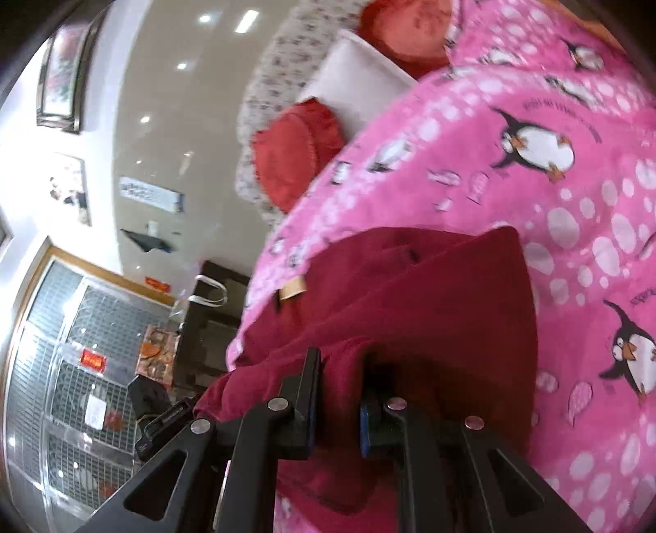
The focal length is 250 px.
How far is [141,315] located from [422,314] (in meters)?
2.763

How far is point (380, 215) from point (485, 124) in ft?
0.342

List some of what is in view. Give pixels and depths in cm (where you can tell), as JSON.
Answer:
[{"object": "wire-grid rack", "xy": [74, 361]}, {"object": "dark cabinet", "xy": [213, 320], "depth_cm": 241.5}]

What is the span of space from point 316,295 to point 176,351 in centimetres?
161.0

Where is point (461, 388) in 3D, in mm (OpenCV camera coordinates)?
(56, 42, 93)

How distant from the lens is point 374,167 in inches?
7.83

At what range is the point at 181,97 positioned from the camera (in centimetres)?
77.1

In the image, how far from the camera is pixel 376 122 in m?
0.246

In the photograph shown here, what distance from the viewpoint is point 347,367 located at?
89 mm

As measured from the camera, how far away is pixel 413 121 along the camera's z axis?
172 millimetres

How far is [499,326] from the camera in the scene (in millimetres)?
91

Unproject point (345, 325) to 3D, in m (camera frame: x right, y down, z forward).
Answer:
(0.008, 0.018, 0.132)

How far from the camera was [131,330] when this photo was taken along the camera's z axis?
191.8 centimetres

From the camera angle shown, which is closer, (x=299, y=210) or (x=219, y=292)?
(x=299, y=210)

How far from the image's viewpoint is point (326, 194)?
302 millimetres

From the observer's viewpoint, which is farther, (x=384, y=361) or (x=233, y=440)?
(x=384, y=361)

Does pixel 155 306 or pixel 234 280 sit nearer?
pixel 234 280

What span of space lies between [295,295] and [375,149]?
172 millimetres
